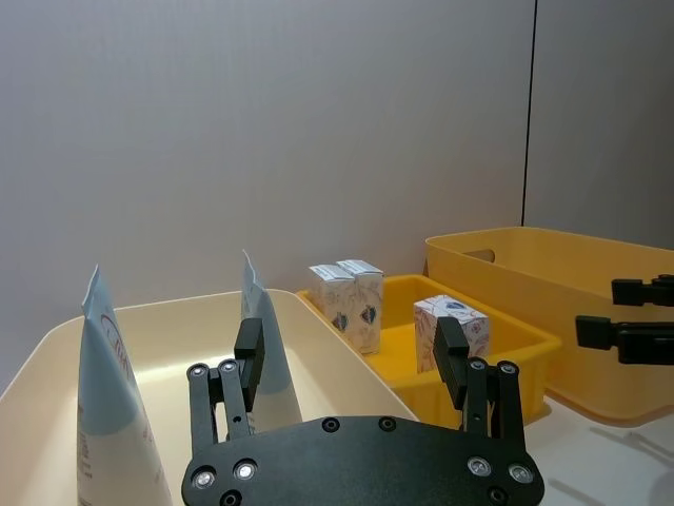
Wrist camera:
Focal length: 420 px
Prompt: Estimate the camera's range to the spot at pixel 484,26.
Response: Estimated at 539 millimeters.

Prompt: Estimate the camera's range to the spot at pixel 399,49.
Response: Estimated at 502 millimeters.

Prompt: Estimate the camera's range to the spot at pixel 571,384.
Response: Estimated at 373 millimeters.

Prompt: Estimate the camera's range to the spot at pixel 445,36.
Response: Estimated at 521 millimeters.

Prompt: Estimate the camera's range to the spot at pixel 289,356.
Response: Estimated at 462 millimeters.

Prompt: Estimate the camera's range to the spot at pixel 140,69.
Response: Estimated at 408 millimeters.

